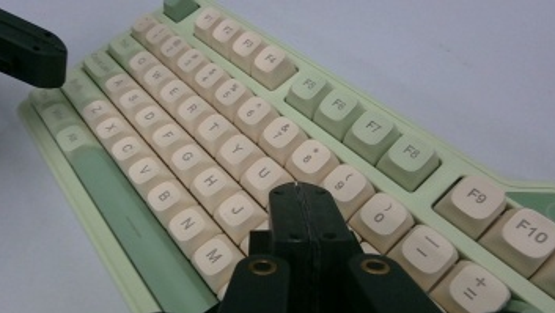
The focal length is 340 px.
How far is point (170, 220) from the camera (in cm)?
14.5
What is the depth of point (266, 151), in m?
0.157
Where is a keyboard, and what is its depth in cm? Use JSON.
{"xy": [194, 117], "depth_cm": 17.2}
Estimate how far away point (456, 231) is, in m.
0.124
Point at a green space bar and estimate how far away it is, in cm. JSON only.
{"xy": [183, 294], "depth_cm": 12.8}
